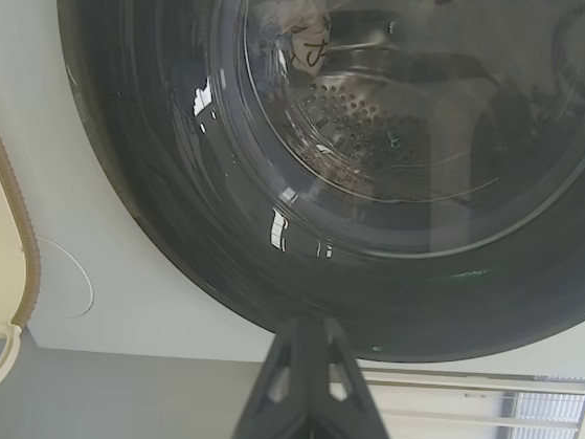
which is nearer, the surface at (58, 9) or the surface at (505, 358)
surface at (58, 9)
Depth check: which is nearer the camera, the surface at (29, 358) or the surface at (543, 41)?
surface at (543, 41)
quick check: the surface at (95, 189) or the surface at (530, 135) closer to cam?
surface at (530, 135)
